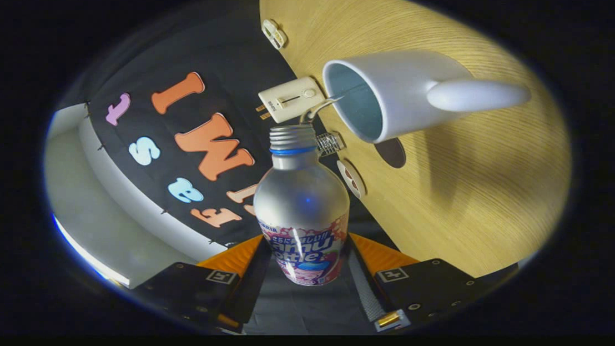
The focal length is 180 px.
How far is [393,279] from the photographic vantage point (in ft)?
0.224

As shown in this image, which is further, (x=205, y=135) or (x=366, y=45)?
(x=205, y=135)

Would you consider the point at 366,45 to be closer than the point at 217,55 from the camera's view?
Yes

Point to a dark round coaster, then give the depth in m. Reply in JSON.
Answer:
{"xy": [389, 153], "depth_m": 0.311}

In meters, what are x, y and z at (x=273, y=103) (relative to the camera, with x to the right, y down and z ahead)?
(-0.086, -0.203, 0.427)

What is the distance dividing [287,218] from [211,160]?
92.7 cm

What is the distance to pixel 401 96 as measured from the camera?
0.085m

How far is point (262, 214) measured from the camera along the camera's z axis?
0.363ft

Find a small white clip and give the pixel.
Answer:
(275,34)

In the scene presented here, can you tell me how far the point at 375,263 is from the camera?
0.310 feet

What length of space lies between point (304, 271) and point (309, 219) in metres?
0.063

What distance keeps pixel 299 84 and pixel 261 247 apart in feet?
1.422

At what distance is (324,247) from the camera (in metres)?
0.115

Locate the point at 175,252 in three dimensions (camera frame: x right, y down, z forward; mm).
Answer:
(-1646, 1162, 1621)

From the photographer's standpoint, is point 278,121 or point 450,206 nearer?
point 450,206

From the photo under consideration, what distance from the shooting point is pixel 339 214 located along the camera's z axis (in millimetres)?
113

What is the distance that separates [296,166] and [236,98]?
2.500ft

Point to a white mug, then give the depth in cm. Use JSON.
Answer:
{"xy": [396, 96], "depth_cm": 8.5}

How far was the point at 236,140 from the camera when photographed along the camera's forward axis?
2.742 ft

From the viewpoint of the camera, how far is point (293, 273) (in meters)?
0.130
